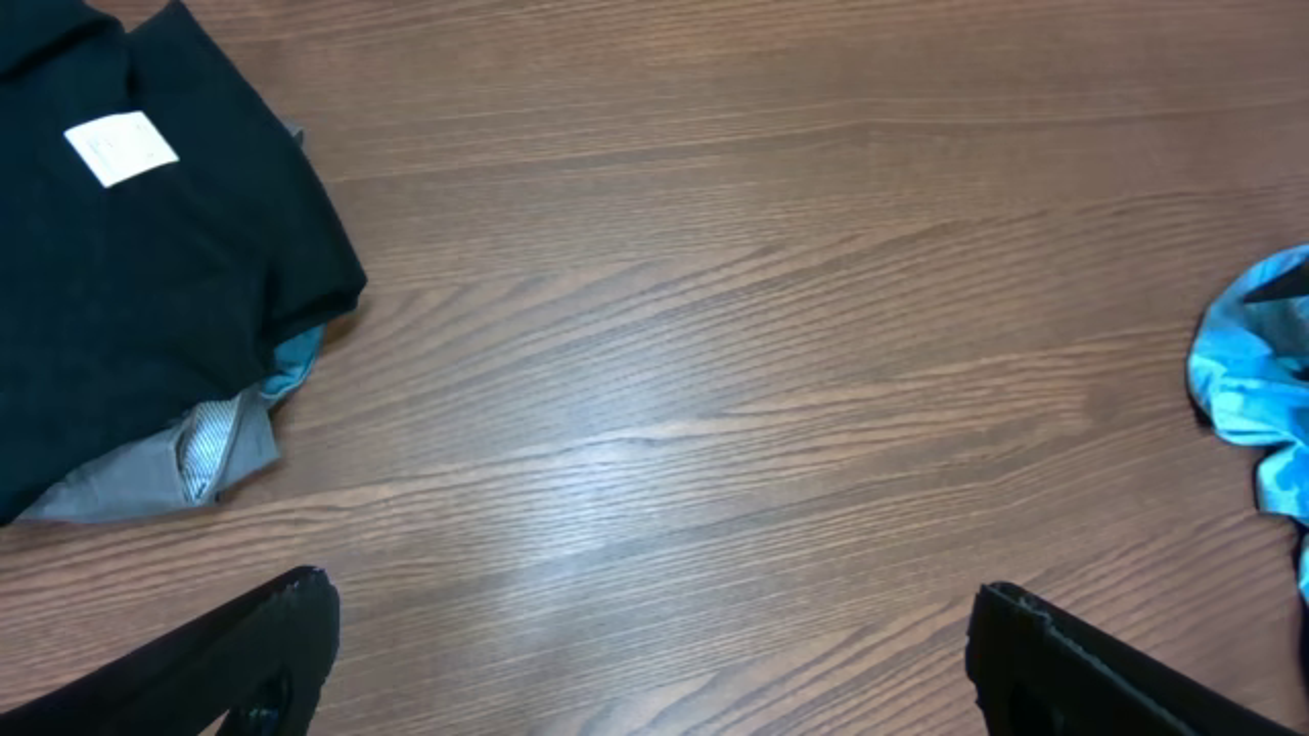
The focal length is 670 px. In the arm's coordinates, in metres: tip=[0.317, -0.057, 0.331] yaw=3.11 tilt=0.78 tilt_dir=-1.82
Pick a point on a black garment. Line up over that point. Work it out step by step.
Black garment: at (170, 268)
Spot straight below the gripper: (535, 582)
Gap right in the image: about -0.178 m
Gap up in the image: about 0.134 m
Image right, in the arm's axes = (cos(yaw), sin(yaw)) = (cos(3.11), sin(3.11)) = (-1.000, 0.032)
Image up, in the arm's axes = (-sin(yaw), cos(yaw)) = (-0.032, -1.000)
Move = gap right * image right + gap up * image up = -0.178 * (-1.000, 0.032) + 0.134 * (-0.032, -1.000) = (0.174, -0.140) m
Target = tip + move = (0.317, -0.057) + (0.174, -0.140) = (0.491, -0.197) m
Distance to move = sqrt(0.174^2 + (-0.140)^2) = 0.223 m
Already lined up (within 0.02 m)? 0.223 >= 0.02, so no
